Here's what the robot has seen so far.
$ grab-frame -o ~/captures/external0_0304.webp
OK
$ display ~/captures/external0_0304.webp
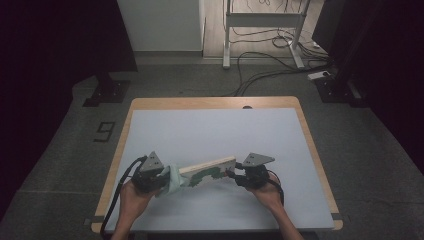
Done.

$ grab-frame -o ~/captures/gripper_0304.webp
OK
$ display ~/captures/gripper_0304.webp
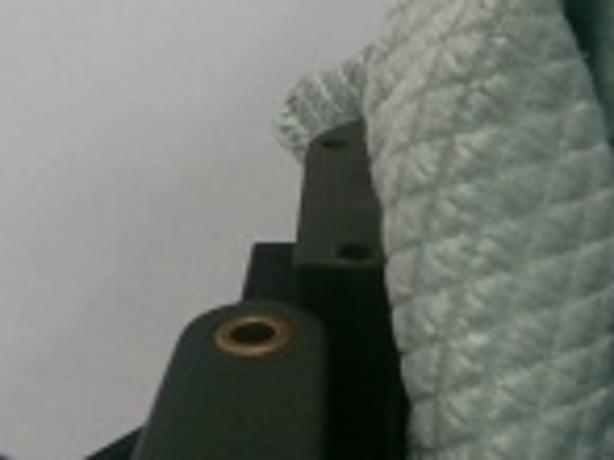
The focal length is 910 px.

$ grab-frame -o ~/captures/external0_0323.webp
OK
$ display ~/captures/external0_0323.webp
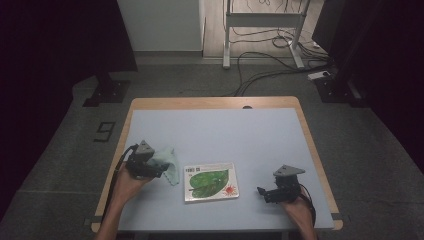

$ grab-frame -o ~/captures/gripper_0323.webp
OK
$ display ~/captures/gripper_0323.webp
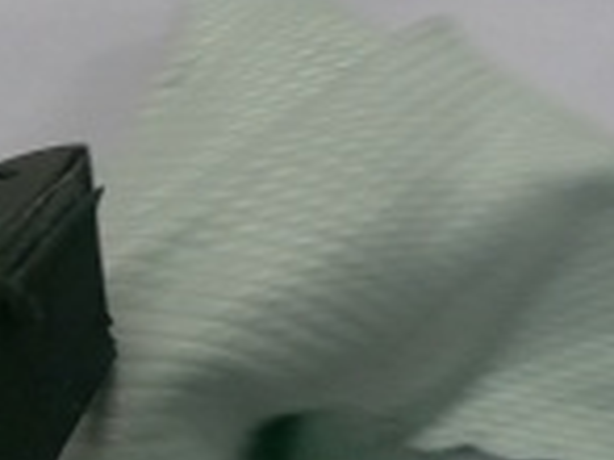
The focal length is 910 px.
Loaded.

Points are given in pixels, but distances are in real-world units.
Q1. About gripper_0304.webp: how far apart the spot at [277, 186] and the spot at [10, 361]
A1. 7.5 cm.

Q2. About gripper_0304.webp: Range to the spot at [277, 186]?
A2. 23.0 cm.

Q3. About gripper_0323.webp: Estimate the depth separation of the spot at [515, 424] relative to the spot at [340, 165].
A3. 3.1 cm.

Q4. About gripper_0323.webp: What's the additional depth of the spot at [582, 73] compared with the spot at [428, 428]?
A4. 3.2 cm.

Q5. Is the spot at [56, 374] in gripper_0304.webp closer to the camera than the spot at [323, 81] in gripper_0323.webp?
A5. No.

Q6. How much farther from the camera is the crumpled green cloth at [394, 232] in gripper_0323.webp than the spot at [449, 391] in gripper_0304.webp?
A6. 4.1 cm.

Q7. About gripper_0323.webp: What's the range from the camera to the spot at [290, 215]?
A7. 11.4 cm.

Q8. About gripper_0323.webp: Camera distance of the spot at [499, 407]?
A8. 14.6 cm.

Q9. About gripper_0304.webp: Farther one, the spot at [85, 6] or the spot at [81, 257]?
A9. The spot at [85, 6].

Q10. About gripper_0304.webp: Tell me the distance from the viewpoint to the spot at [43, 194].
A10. 23.5 cm.

